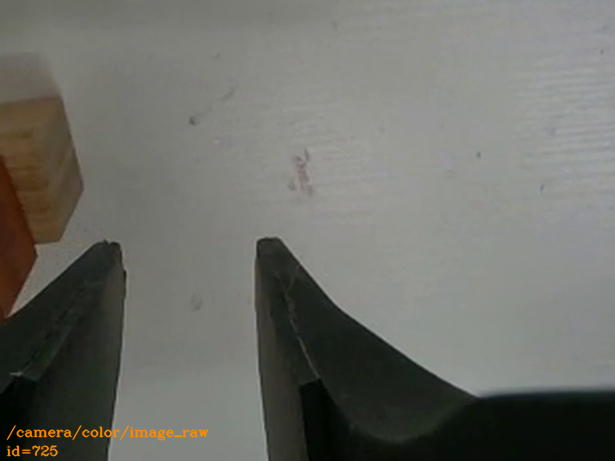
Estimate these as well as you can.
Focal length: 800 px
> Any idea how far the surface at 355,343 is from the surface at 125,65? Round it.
13 cm
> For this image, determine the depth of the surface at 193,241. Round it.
23 cm
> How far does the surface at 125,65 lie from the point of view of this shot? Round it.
20 cm
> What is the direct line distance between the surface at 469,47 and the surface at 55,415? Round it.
16 cm
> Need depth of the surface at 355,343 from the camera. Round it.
10 cm
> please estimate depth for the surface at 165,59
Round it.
20 cm
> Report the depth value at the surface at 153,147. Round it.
22 cm
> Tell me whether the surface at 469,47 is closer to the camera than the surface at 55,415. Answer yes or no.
No
